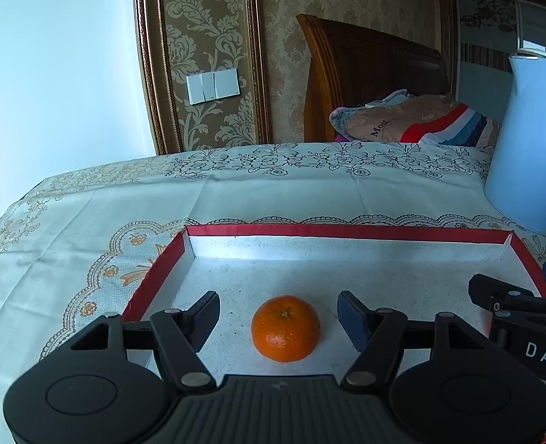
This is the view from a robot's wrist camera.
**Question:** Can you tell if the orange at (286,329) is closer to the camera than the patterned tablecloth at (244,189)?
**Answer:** yes

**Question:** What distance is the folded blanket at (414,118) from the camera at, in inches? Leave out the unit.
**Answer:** 39.9

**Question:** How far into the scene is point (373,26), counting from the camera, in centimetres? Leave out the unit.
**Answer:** 123.7

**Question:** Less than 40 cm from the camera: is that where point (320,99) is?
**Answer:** no

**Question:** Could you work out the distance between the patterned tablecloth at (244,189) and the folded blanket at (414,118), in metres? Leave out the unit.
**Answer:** 0.982

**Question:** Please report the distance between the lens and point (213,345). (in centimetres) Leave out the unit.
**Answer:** 17.9

